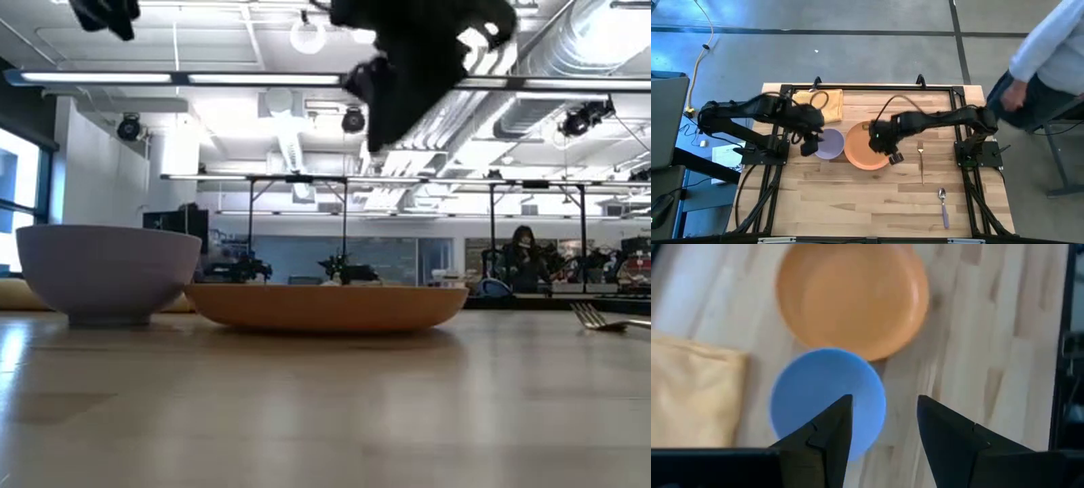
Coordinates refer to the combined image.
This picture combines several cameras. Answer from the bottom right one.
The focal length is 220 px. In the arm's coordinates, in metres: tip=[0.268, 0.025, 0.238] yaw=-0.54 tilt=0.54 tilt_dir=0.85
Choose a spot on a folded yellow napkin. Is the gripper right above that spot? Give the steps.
Folded yellow napkin: pixel (691, 393)
Going straight down, the gripper lands at: (860, 407)
Gap right in the image ≈ -0.247 m
Gap up in the image ≈ 0.020 m
Image right, in the arm's axes = (cos(yaw), sin(yaw)) = (cos(-0.54), sin(-0.54)) = (0.858, -0.514)
Image up, in the arm's axes = (-sin(yaw), cos(yaw)) = (0.514, 0.858)
Move = gap right × image right + gap up × image up = -0.247 × (0.858, -0.514) + 0.020 × (0.514, 0.858) = (-0.202, 0.144) m
Goal = tip + move = (0.268, 0.025) + (-0.202, 0.144) = (0.066, 0.169) m
Distance to move = √((-0.202)² + 0.144²) = 0.248 m
Lined up (within 0.02 m)? 0.248 ≥ 0.02, so no
